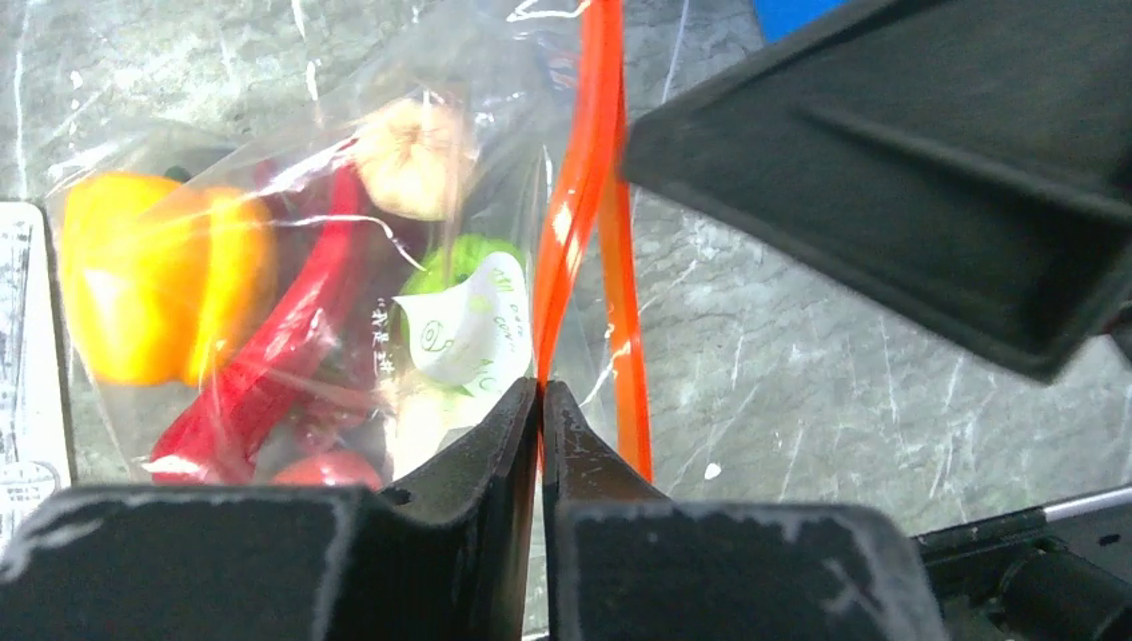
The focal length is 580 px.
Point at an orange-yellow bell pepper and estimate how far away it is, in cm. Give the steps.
Pixel: (167, 243)
Opposite edges: (165, 380), (169, 179)
Size in pixels = √((169 - 165)² + (380 - 179)²) = 201 px
Actual size ≈ 7.5 cm
Distance from the camera = focal length · actual size / size in pixels = 580 · 7.5 / 201 = 21.6 cm
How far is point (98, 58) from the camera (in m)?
0.258
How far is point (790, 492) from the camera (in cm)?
34.1
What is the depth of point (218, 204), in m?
0.222
